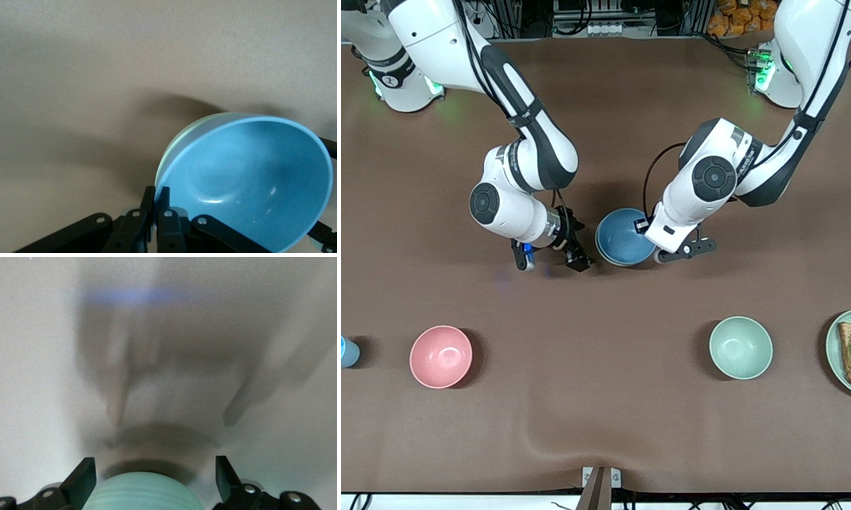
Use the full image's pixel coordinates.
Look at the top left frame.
For the surface at (278, 213) and the surface at (198, 126), whose distance to the camera is larger? -> The surface at (278, 213)
depth of the surface at (318, 65)
(Unit: millimetres) -> Around 206 mm
Estimate the extra distance from the camera to the surface at (50, 43) compared with the surface at (79, 225). (Unit: millimetres) -> Around 71 mm
distance from the surface at (318, 65) to the surface at (50, 43) in millimetres? -> Around 258 mm
Find the distance between the surface at (79, 225) and the surface at (278, 213). (Unit: millimetres) -> Around 158 mm
At what distance from the camera does the surface at (251, 18) appear in millimetres? -> Around 185 mm
